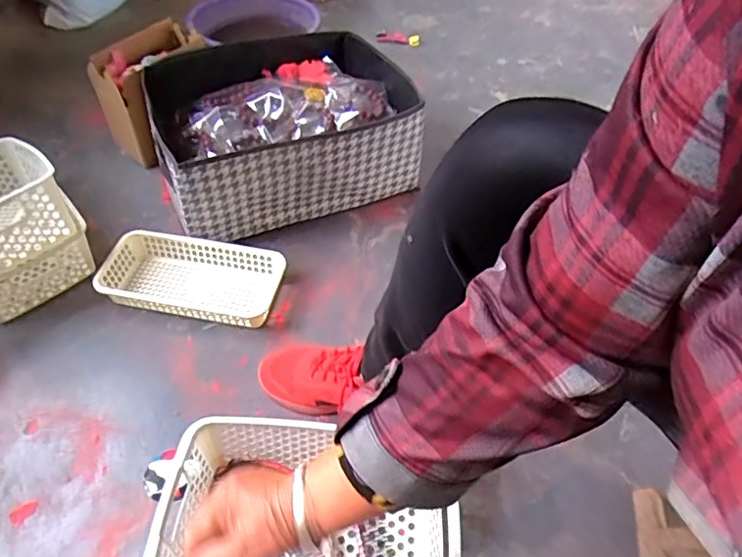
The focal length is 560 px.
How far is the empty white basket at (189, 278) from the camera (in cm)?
85.2
